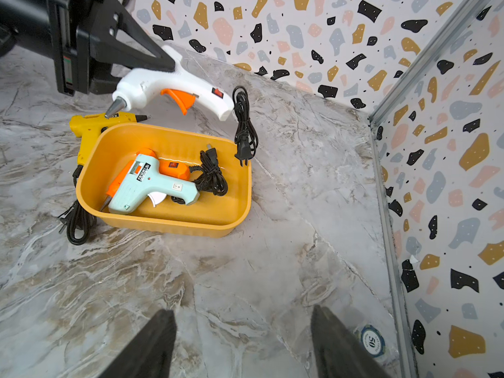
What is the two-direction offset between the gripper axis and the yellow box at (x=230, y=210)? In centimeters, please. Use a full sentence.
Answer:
The alignment correction needed for the yellow box at (x=230, y=210) in the tool frame is 2.9 centimeters to the left and 12.0 centimeters down.
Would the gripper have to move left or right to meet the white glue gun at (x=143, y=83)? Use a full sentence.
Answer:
From the hand's current position, the white glue gun at (x=143, y=83) is to the left.
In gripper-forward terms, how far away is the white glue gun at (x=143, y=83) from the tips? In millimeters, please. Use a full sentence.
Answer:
For the fingertips to be even with the white glue gun at (x=143, y=83), the arm must advance 187 millimeters.
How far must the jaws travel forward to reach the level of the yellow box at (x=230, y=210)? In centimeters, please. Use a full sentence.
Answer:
Along the gripper's pointing direction, the yellow box at (x=230, y=210) lies ahead of the fingertips by 28.4 centimeters.
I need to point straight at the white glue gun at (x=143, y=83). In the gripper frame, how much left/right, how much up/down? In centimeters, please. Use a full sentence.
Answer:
Aligning the claw with the white glue gun at (x=143, y=83) in the end effector's frame takes 10.5 centimeters to the left and 7.8 centimeters up.
